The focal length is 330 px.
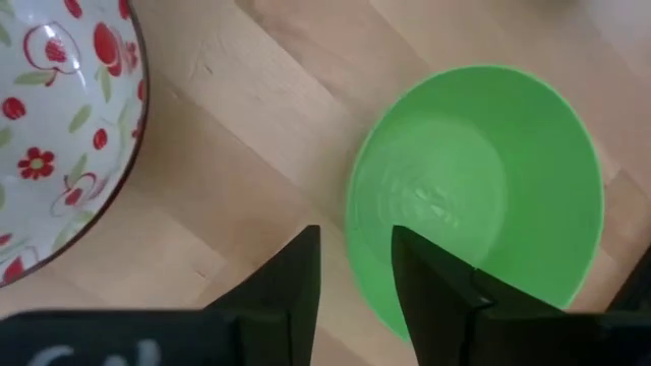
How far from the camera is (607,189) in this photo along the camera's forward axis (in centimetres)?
20.6

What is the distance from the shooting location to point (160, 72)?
6.09 inches

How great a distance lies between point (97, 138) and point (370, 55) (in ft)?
0.436

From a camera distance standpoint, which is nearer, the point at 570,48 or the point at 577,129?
the point at 577,129

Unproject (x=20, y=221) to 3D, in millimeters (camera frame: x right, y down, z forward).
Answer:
(-111, 13, 119)

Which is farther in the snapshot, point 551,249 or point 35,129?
point 551,249

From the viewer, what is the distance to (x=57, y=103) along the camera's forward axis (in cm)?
13.2

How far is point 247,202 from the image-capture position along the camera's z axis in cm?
16.4

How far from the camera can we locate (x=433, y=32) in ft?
0.594

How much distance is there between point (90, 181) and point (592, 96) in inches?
10.70

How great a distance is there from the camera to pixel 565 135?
0.157 meters

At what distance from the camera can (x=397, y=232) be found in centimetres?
9.6

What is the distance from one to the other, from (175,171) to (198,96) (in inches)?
1.49

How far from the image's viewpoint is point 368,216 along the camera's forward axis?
173 millimetres

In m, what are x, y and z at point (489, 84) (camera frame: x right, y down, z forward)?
(0.077, -0.047, 0.154)

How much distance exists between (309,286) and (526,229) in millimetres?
154

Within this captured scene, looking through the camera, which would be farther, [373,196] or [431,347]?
[373,196]

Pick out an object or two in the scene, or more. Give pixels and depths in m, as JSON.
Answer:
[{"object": "speckled bowl", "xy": [52, 132], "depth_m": 0.133}]
